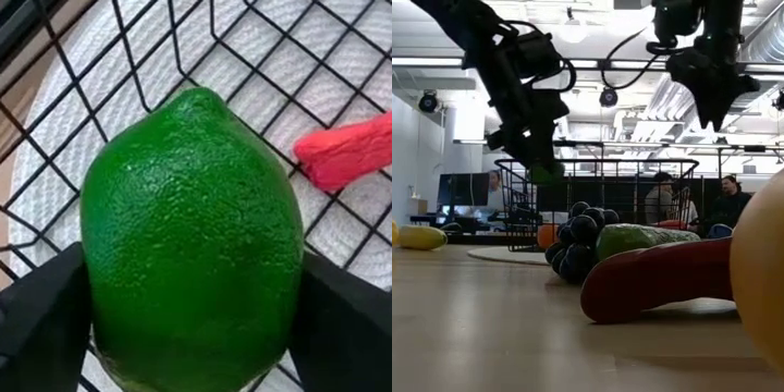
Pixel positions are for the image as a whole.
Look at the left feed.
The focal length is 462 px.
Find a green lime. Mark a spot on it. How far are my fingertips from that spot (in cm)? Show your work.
Where the fingertips would meet: at (193, 266), depth ≈ 11.0 cm
Green lime: at (189, 246), depth ≈ 8.1 cm
Forward = object depth − fingertip depth = 8.1 − 11.0 = -2.9 cm
Right of the fingertips ≈ -0.3 cm
Down from the fingertips ≈ -0.8 cm
Distance = √(forward² + right² + down²) = √((-2.9)² + (-0.3)² + (-0.8)²) = 3.0 cm
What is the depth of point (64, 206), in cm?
23.6
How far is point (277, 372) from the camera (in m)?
0.223
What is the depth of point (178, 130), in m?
0.088
